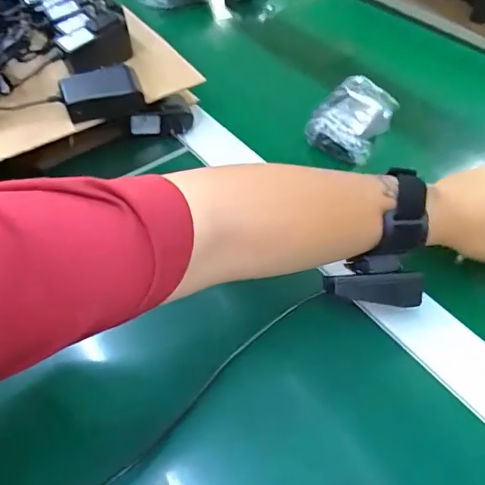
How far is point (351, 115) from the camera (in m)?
0.501
